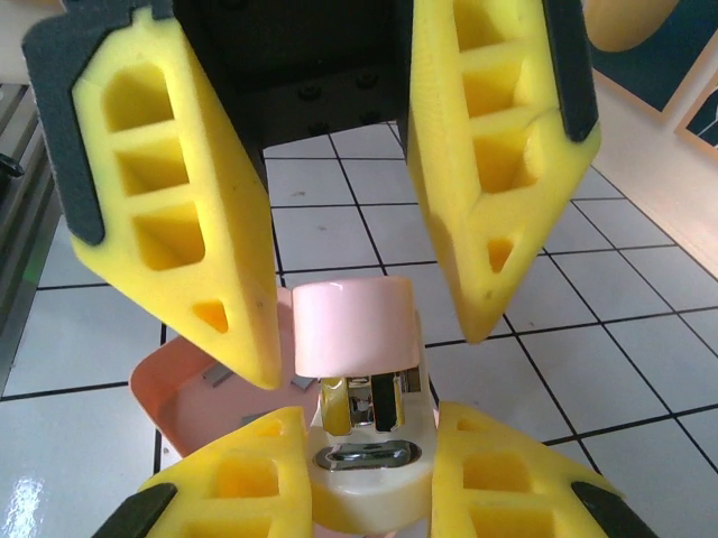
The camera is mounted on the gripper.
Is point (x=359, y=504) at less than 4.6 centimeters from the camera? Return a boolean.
false
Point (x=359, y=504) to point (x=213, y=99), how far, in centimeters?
7.4 centimeters
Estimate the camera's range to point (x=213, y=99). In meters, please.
0.084 meters
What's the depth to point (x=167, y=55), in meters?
0.072 meters
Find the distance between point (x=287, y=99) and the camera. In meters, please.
0.119 meters
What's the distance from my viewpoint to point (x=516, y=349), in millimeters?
393 millimeters
